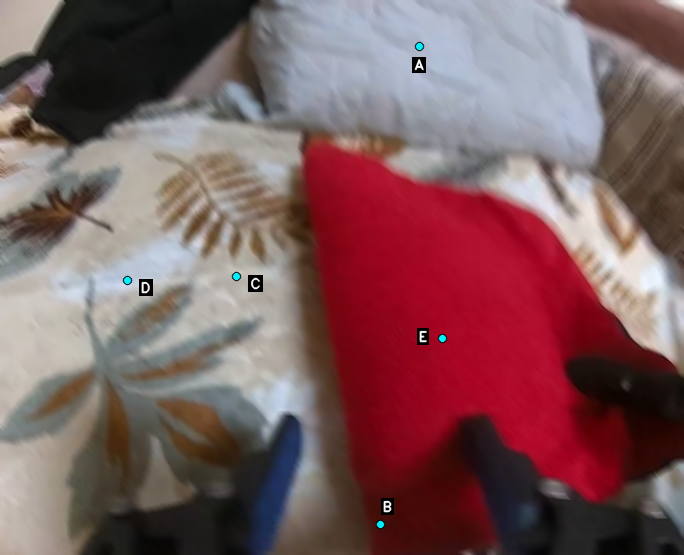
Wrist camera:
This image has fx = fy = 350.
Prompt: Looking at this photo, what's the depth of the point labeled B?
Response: Approximately 10.6 centimeters.

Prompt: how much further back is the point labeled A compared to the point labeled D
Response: Approximately 14.0 centimeters.

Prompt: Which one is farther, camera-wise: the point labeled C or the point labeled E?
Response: The point labeled C.

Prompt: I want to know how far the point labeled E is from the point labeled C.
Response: Approximately 13.4 centimeters.

